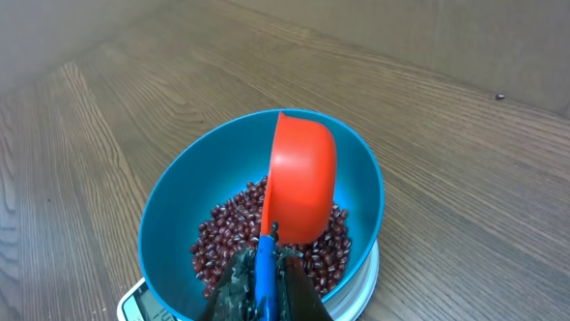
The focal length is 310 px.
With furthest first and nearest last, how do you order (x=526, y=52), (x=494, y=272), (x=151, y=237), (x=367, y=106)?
1. (x=367, y=106)
2. (x=526, y=52)
3. (x=494, y=272)
4. (x=151, y=237)

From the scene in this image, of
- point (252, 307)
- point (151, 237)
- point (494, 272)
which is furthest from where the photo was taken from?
point (494, 272)

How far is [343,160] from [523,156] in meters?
0.187

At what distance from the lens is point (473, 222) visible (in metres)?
0.270

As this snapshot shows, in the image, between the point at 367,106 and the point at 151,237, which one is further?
the point at 367,106

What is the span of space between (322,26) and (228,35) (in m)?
0.210

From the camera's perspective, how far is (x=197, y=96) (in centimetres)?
50.8

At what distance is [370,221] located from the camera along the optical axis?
7.99 inches

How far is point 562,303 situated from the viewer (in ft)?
0.725

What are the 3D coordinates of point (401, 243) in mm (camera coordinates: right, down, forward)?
(100, 71, 273)

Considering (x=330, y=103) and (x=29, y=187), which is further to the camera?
(x=29, y=187)

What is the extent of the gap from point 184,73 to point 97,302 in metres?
0.401

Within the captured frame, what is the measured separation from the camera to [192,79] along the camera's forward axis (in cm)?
54.9

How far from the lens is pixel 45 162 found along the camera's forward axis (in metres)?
0.490

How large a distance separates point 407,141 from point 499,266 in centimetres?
14.6

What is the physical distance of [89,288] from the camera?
0.316m

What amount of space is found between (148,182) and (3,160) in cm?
33.8

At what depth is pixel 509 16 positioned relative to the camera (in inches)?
11.75

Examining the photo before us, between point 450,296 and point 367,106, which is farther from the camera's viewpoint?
point 367,106

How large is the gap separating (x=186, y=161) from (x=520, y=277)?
26.9cm

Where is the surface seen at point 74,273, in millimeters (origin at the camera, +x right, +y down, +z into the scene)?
(-229, 122, 334)

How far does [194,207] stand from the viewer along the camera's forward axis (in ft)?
0.876

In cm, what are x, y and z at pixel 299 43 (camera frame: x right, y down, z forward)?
(2.4, -20.2, 54.2)
